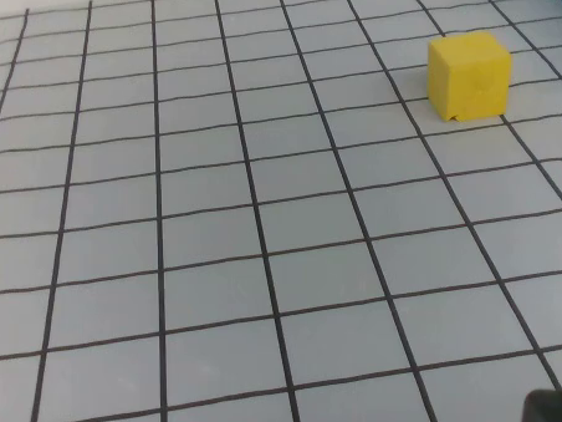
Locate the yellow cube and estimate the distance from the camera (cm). <468, 76>, 44.8cm
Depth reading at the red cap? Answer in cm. Not found
